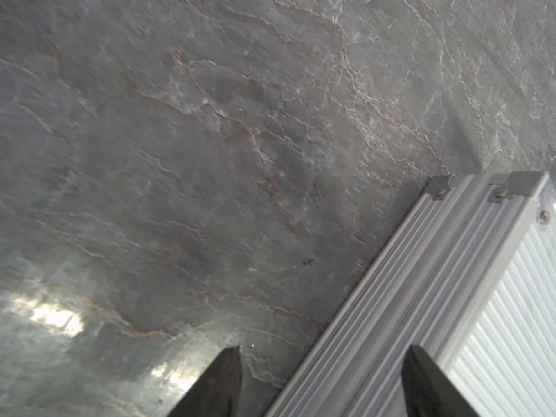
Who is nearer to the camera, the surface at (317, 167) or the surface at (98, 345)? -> surface at (98, 345)
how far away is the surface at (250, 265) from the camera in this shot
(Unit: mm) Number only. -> 133
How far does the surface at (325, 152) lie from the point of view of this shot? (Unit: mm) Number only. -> 141
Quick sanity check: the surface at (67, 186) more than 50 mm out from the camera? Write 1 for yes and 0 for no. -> 1
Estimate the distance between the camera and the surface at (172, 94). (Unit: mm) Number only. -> 118
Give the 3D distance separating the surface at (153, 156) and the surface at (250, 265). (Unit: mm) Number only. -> 59
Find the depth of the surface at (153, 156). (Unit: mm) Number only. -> 117
